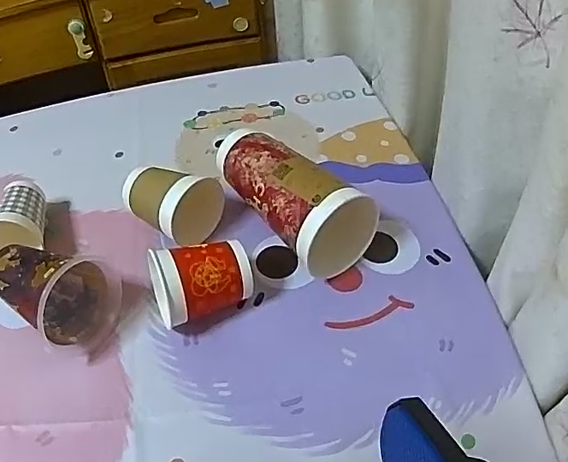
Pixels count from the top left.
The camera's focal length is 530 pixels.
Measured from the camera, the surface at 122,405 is 47 centimetres away.
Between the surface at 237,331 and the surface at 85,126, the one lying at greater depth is the surface at 85,126.
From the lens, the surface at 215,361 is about 51 centimetres away.
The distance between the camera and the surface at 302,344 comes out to 53 centimetres.
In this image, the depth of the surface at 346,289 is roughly 58 centimetres.
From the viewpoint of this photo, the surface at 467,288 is 59 centimetres away.
